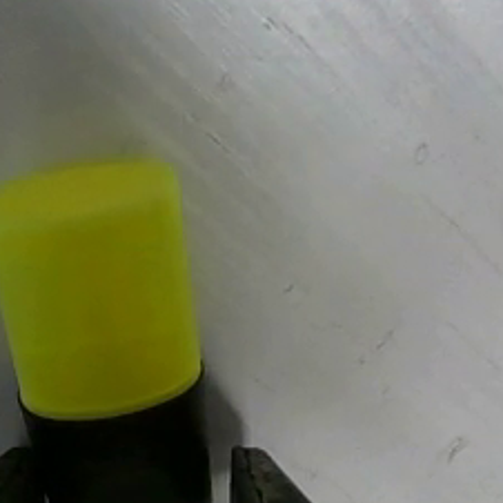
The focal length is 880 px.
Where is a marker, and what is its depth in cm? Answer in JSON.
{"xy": [85, 248], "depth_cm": 11.2}
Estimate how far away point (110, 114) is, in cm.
11.5
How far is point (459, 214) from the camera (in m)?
0.131
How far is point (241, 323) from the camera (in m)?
0.138
